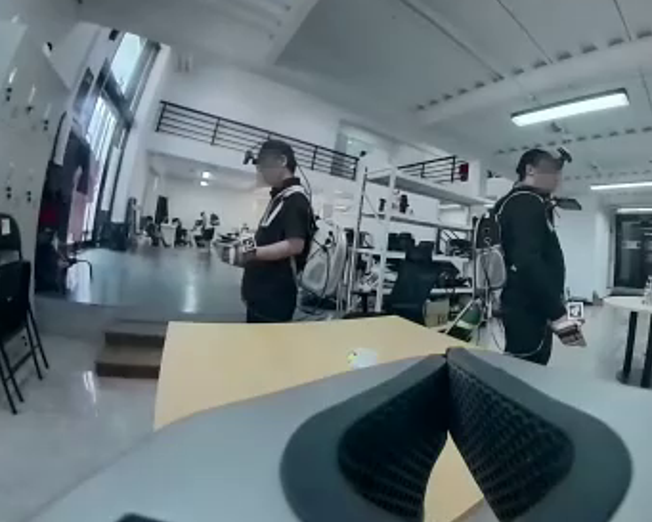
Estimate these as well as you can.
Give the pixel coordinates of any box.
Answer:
column 362, row 356
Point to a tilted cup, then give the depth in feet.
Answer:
Tilted cup not found
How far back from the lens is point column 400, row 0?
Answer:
Approximately 5.0 ft
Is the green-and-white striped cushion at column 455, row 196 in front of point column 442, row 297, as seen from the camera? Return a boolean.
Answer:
Not in view
